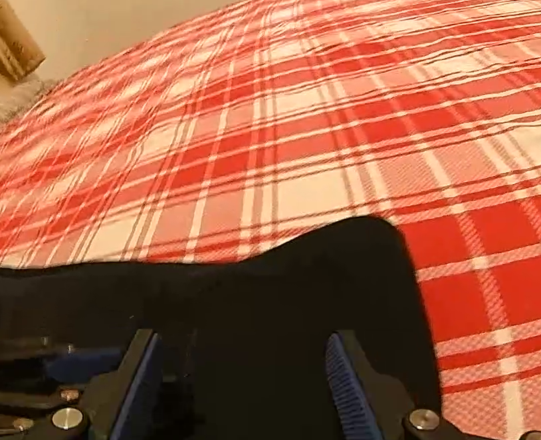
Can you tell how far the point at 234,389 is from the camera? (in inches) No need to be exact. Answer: Roughly 7 in from the viewpoint.
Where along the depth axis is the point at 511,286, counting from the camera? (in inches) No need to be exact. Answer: That's 6 in.
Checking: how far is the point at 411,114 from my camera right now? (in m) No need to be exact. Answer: Looks like 0.30 m.
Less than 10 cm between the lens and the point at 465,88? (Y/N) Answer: N.
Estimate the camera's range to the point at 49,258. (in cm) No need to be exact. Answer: Somewhere near 34 cm.
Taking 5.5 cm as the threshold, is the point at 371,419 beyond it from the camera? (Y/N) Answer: Y.
